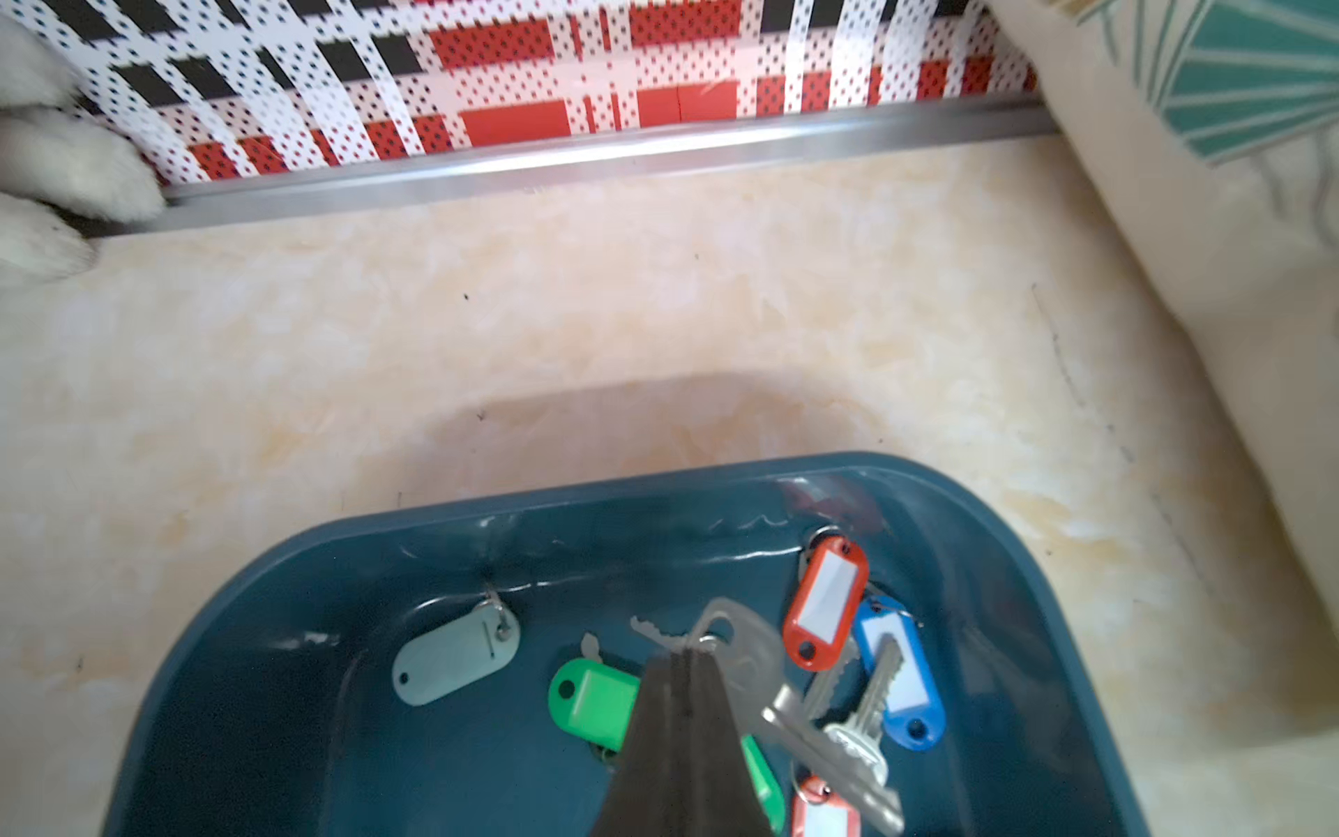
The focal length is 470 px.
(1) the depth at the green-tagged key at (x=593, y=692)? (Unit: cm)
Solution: Depth: 17 cm.
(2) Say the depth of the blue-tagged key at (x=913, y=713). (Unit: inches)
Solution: 7 in or so.
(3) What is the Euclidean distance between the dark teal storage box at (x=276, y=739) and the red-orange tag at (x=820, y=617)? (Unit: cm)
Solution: Somewhere around 19 cm.
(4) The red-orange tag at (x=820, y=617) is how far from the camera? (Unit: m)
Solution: 0.18 m.
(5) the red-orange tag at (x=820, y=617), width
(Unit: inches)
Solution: Somewhere near 1 in.
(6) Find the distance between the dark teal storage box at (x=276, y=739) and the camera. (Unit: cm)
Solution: Maybe 15 cm.
